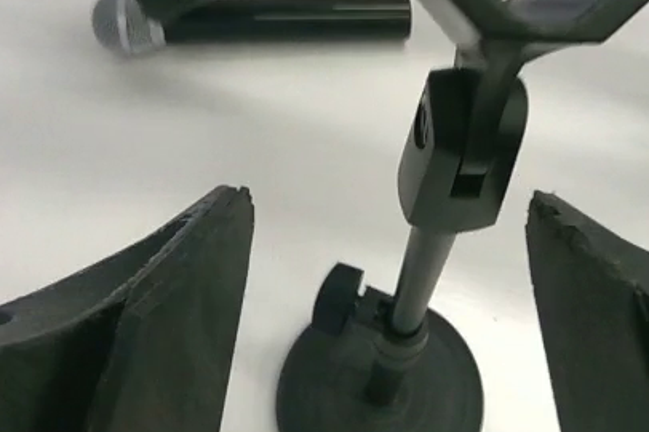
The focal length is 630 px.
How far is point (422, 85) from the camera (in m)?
0.481
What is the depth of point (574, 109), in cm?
48.3
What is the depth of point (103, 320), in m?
0.073
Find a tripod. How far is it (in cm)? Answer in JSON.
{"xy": [379, 402], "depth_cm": 33.5}
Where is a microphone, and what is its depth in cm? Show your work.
Location: (323, 18)
Opposite edges: (91, 22), (409, 29)
Apparent size = √((409 - 91)² + (29 - 22)²) = 318 px
Real size ≈ 23.0 cm
Distance from the camera = focal length · real size / apparent size = 630 · 23.0 / 318 = 45.6 cm
